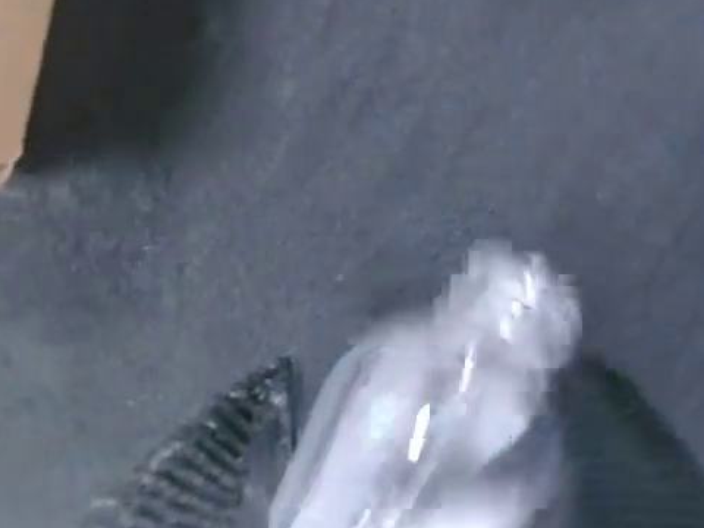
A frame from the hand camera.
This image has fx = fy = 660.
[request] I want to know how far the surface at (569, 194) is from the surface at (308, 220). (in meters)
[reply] About 0.05 m.
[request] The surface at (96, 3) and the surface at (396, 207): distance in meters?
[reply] Approximately 0.07 m.
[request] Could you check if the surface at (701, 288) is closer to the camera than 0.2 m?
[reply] Yes.
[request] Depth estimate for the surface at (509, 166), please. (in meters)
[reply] That's 0.13 m.
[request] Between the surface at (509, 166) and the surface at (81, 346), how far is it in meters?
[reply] About 0.10 m.
